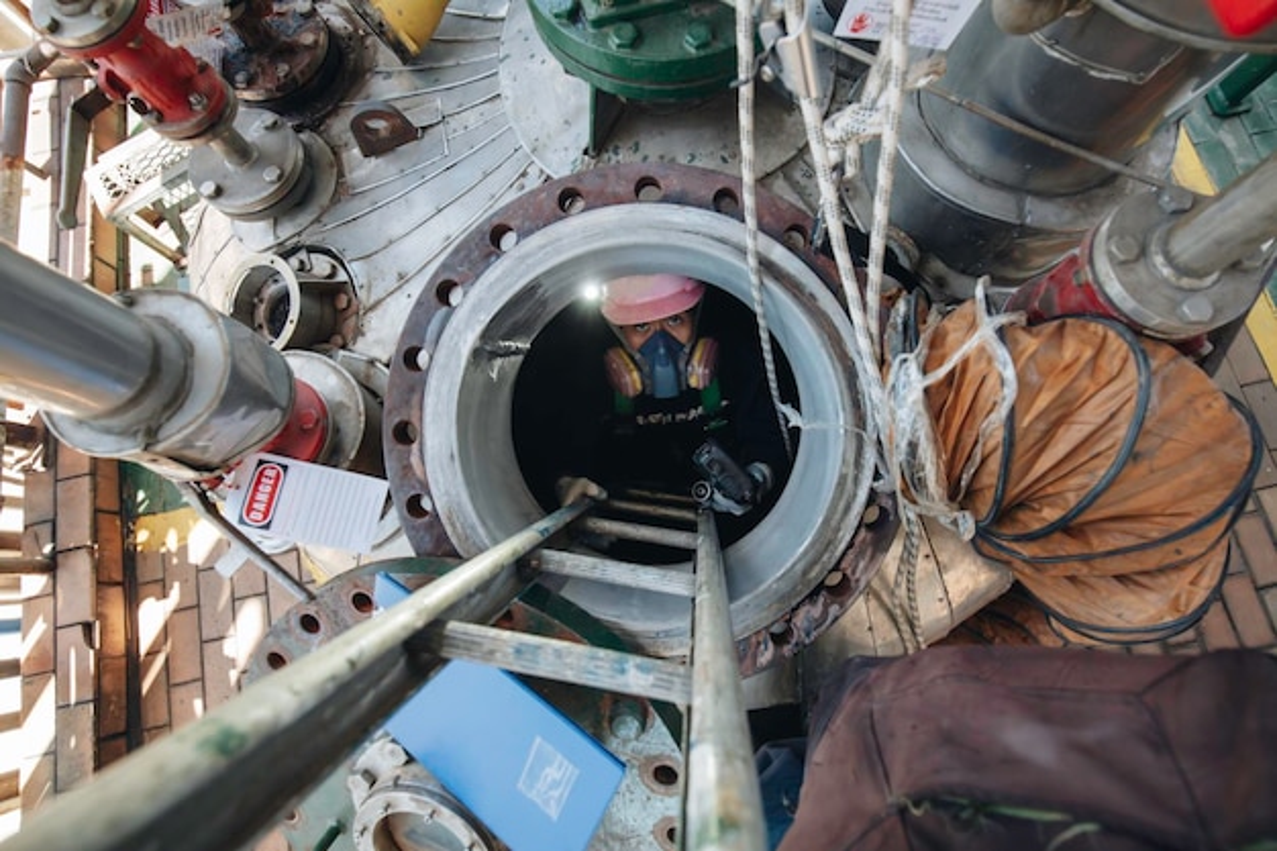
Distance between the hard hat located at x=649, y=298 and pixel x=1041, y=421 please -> 89 centimeters.
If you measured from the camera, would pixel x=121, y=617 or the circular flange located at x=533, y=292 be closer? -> The circular flange located at x=533, y=292.
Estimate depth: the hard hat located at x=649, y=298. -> 174 centimeters.
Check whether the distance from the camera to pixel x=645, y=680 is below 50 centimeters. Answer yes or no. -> No.
